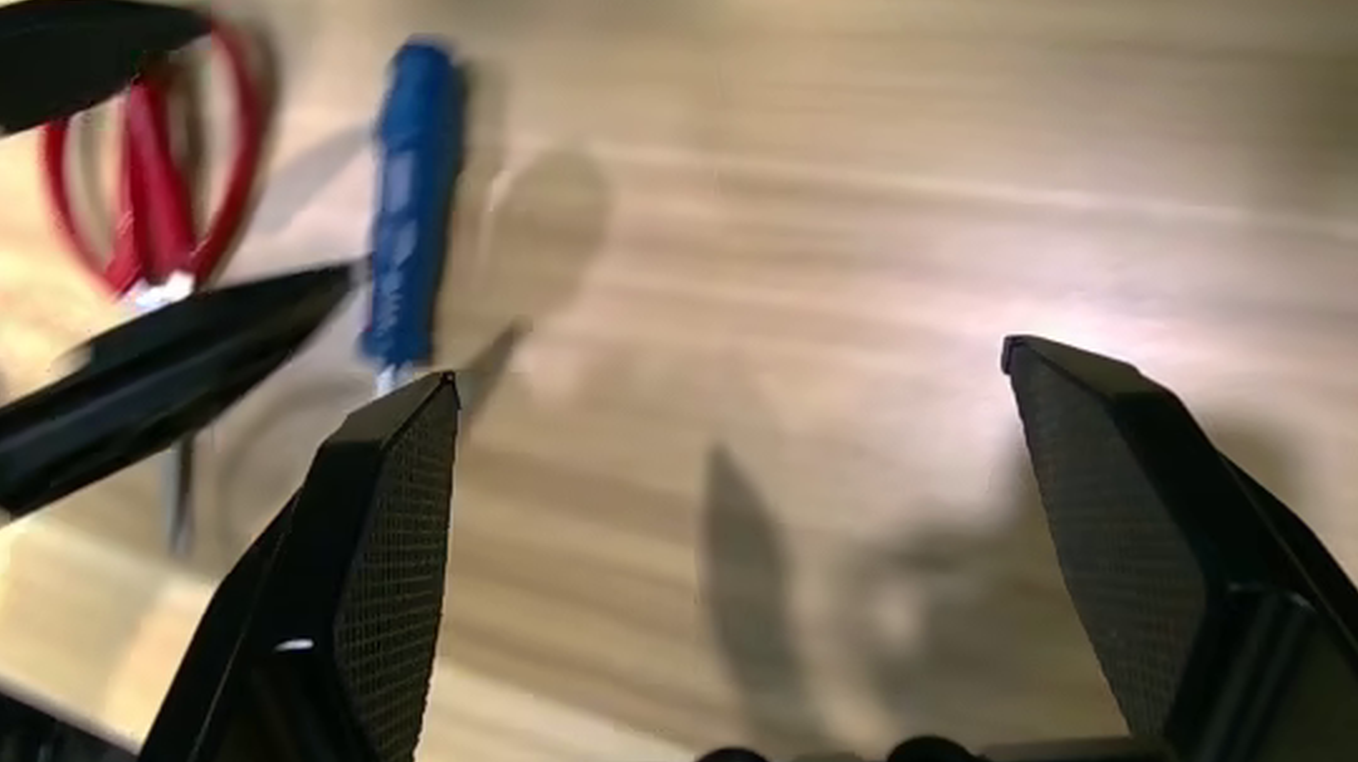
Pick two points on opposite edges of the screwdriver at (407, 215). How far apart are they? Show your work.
Physical size ≈ 2.0 cm
Endpoints: (374, 213), (452, 219)
Size in pixels = √((452 − 374)² + (219 − 213)²) = 78 px
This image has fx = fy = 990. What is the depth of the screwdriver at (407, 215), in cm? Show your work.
Distance from the camera = focal length × physical size ÷ size in pixels = 990 × 2.0 ÷ 78 = 25.4 cm
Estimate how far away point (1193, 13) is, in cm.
21.3
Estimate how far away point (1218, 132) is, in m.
0.210
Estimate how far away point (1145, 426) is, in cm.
9.7
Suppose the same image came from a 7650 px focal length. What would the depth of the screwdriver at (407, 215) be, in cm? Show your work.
Distance from the camera = focal length × physical size ÷ size in pixels = 7650 × 2.0 ÷ 78 = 196.2 cm
